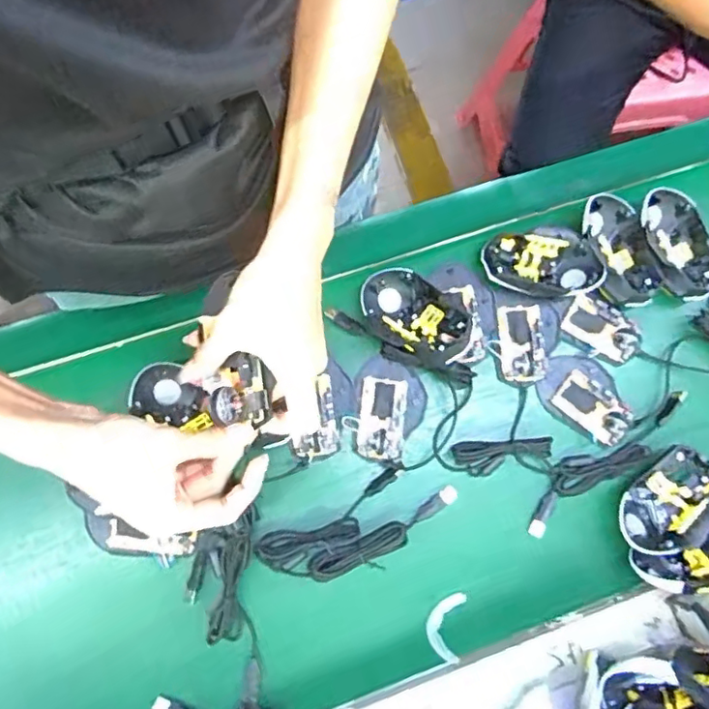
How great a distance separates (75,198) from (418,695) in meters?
0.508

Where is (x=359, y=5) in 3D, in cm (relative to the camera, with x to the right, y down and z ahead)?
(0.3, -21.4, 35.2)

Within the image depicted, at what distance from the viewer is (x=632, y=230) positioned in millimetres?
609

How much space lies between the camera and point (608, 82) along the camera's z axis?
2.642ft

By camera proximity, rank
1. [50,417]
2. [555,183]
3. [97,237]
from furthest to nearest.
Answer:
1. [555,183]
2. [97,237]
3. [50,417]

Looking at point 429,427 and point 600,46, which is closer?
point 429,427

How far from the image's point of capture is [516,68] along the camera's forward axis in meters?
1.255

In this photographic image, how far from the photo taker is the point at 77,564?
53.9cm

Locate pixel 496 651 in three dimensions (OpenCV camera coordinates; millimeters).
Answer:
(139, 291, 552)

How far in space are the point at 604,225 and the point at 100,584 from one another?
634 millimetres

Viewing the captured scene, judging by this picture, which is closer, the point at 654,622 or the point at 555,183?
the point at 654,622

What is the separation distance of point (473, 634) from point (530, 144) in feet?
2.243

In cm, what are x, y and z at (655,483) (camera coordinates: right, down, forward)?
(30.5, 13.1, 57.3)

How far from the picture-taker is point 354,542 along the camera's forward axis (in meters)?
0.545

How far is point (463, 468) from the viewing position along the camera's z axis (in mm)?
576

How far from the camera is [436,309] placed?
0.585 m

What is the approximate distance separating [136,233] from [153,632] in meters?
0.396

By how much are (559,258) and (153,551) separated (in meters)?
0.506

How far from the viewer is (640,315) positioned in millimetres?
623

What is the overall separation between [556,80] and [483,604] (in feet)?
2.426

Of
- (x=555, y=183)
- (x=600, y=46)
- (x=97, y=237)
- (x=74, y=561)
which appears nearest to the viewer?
(x=97, y=237)

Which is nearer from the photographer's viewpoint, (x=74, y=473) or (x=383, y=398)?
(x=74, y=473)

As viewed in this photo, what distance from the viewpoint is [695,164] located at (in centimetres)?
65.6
